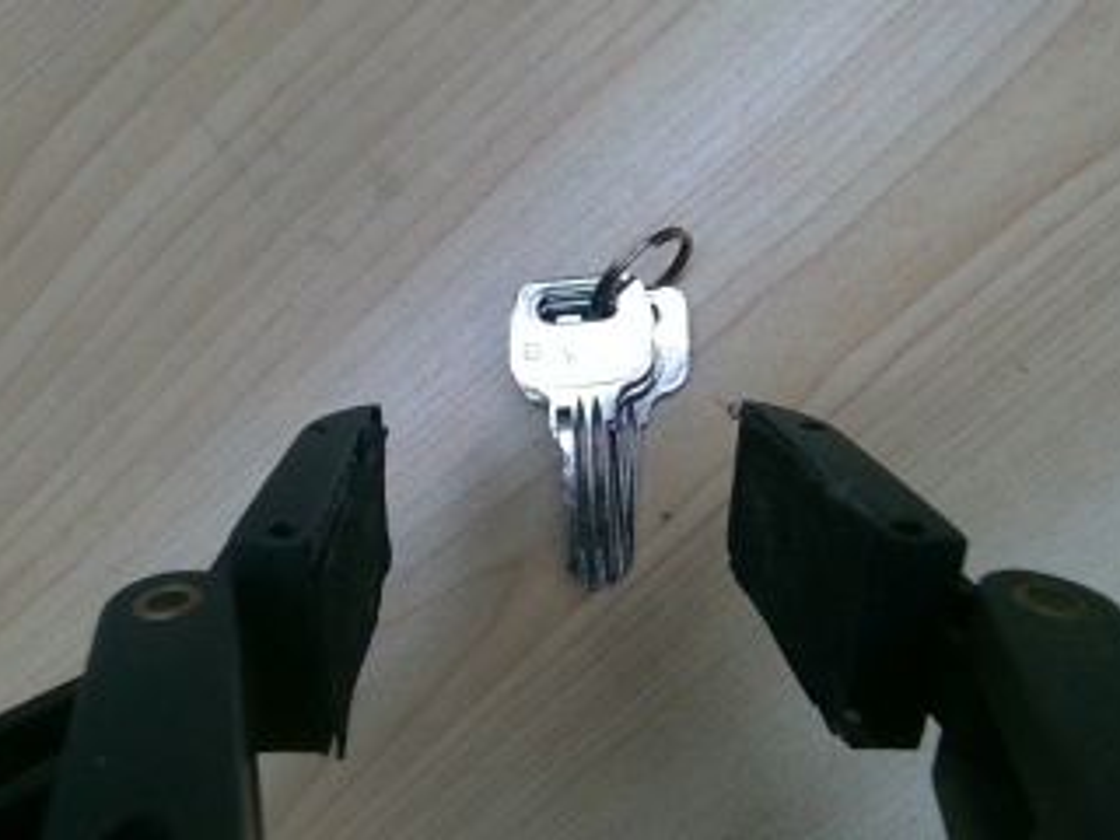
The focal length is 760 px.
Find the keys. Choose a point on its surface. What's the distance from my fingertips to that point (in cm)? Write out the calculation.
Where the fingertips would meet: pixel (552, 464), depth ≈ 11.2 cm
Keys: pixel (596, 393), depth ≈ 12.9 cm
Forward = object depth − fingertip depth = 12.9 − 11.2 = 1.7 cm
Right of the fingertips ≈ 0.9 cm
Down from the fingertips ≈ -1.1 cm
Total distance = √(forward² + right² + down²) = √(1.7² + 0.9² + (-1.1)²) = 2.2 cm
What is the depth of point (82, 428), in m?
0.149
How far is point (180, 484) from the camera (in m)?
0.145
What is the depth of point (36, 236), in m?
0.153
